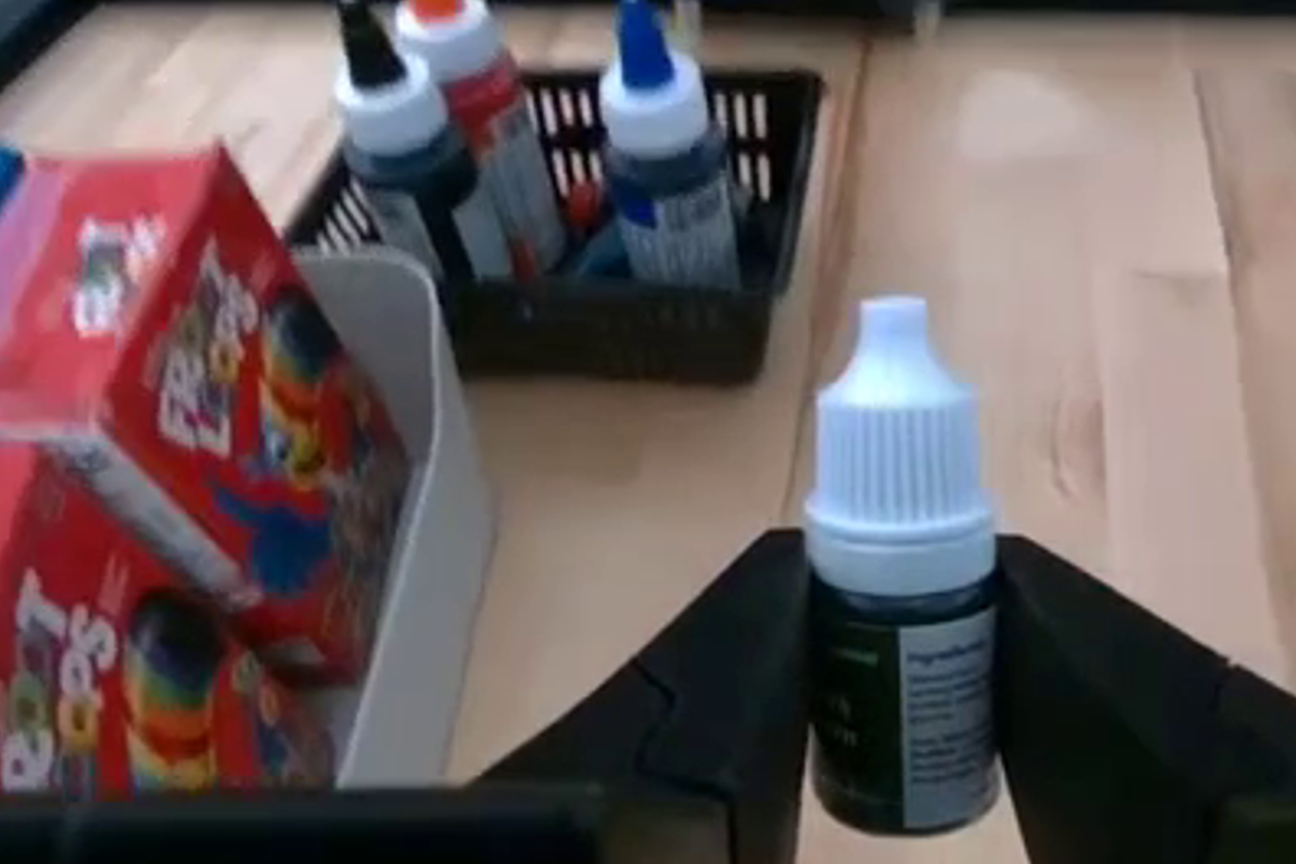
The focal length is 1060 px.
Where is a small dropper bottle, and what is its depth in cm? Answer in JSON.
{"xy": [901, 538], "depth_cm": 9.4}
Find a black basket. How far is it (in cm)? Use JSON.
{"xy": [610, 328], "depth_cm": 31.5}
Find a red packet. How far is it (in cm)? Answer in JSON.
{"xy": [129, 342], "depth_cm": 19.6}
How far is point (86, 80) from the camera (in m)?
0.48
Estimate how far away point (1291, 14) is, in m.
0.46
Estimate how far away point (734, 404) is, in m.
0.34
